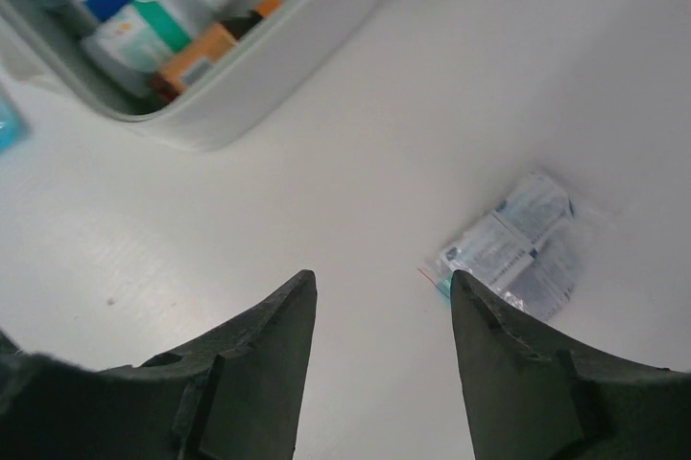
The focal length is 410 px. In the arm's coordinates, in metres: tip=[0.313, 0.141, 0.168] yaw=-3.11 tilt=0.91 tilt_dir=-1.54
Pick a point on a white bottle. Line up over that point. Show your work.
White bottle: pixel (155, 26)
Spot straight below the gripper: (383, 257)
Offset right in the image ≈ -0.142 m
Offset up in the image ≈ 0.149 m
Image right, in the arm's axes = (cos(yaw), sin(yaw)) = (cos(-3.11), sin(-3.11)) = (-1.000, -0.032)
Image up, in the arm's axes = (-sin(yaw), cos(yaw)) = (0.032, -1.000)
Move = offset right * image right + offset up * image up = -0.142 * (-1.000, -0.032) + 0.149 * (0.032, -1.000) = (0.147, -0.144) m
Target = tip + move = (0.313, 0.141) + (0.147, -0.144) = (0.460, -0.003) m
Length of the move = sqrt(0.147^2 + (-0.144)^2) = 0.206 m
Lined up before moving (within 0.02 m)? 0.206 >= 0.02, so no
